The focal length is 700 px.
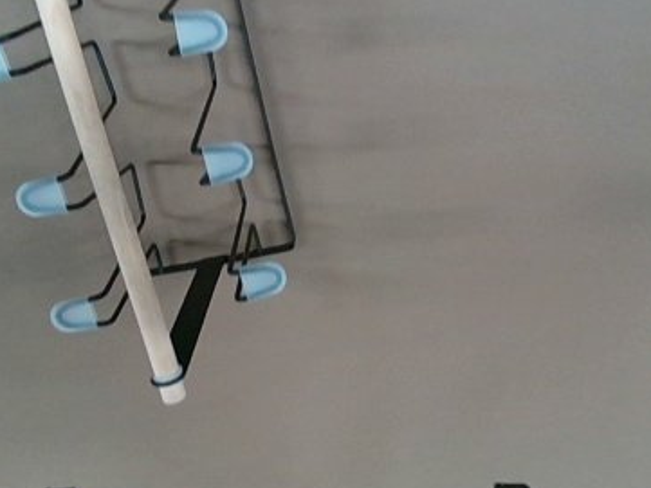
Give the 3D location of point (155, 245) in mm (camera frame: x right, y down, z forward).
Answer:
(-132, 1, 547)

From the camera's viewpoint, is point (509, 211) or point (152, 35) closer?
point (152, 35)

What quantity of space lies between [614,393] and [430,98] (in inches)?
12.39

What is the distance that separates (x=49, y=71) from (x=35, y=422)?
306 millimetres

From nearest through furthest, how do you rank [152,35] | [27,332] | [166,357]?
[166,357] → [152,35] → [27,332]

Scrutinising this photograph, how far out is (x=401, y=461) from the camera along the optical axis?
63.4 centimetres

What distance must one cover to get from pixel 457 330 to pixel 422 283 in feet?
0.18

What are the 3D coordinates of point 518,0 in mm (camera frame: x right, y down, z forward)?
(134, -168, 478)

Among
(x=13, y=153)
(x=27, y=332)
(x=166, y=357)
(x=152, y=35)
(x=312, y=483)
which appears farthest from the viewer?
(x=312, y=483)

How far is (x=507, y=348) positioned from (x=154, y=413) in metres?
0.31

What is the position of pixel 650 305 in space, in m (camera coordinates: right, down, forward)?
(0.269, 0.051, 0.575)

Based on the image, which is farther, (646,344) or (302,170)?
(646,344)

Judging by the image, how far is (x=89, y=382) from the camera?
1.948 feet

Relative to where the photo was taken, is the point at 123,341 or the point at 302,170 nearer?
the point at 302,170

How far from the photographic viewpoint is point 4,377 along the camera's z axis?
1.936ft

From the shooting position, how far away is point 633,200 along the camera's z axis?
53.8cm

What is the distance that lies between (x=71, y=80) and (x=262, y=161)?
0.705 feet

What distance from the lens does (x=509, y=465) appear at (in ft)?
2.09

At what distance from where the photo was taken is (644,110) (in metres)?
0.51

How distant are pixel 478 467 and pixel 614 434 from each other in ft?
0.41

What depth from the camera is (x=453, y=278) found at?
56.2 cm

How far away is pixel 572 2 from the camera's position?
1.572 ft

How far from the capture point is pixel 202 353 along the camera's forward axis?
58.5 cm
